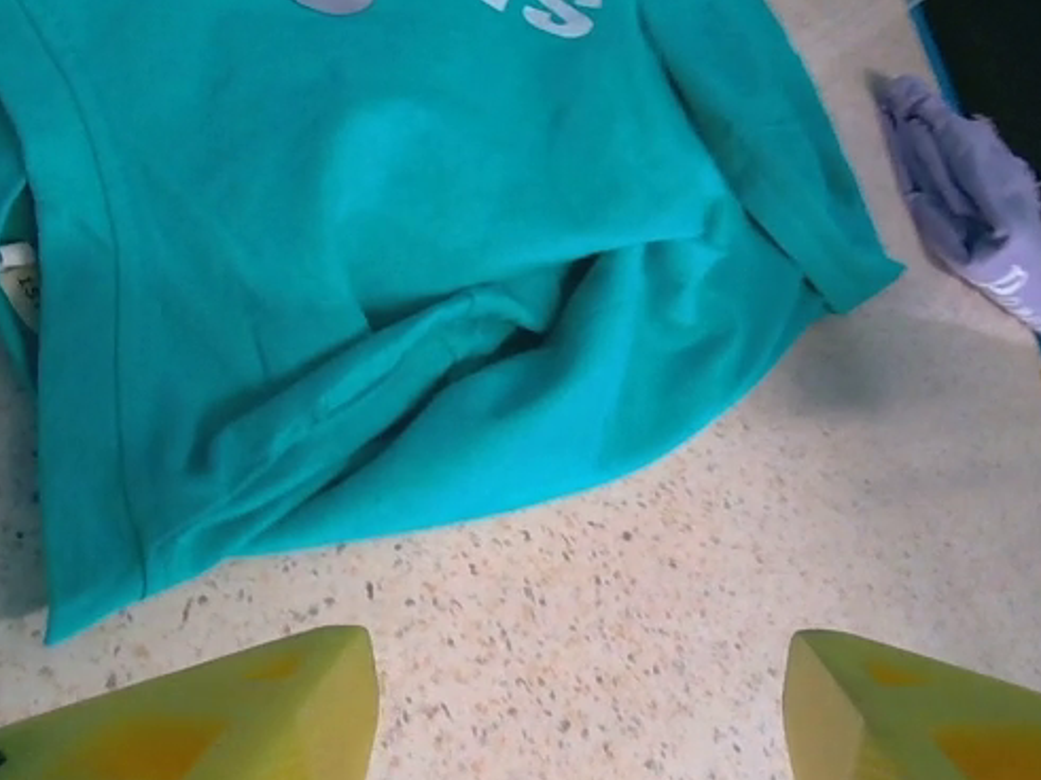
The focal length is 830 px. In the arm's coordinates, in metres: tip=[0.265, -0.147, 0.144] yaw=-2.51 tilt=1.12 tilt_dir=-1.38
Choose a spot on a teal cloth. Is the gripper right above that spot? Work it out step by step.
Teal cloth: pixel (425, 225)
Where the gripper would land: (182, 725)
Error right in the image: about 0.025 m
Error up in the image: about 0.129 m
Image right, in the arm's axes = (cos(yaw), sin(yaw)) = (cos(-2.51), sin(-2.51)) = (-0.807, -0.590)
Image up, in the arm's axes = (-sin(yaw), cos(yaw)) = (0.590, -0.807)
Move = error right * image right + error up * image up = 0.025 * (-0.807, -0.590) + 0.129 * (0.590, -0.807) = (0.056, -0.119) m
New position = tip + move = (0.265, -0.147) + (0.056, -0.119) = (0.321, -0.266) m
Distance to move = sqrt(0.056^2 + (-0.119)^2) = 0.132 m
Lined up (within 0.02 m)? 0.132 >= 0.02, so no
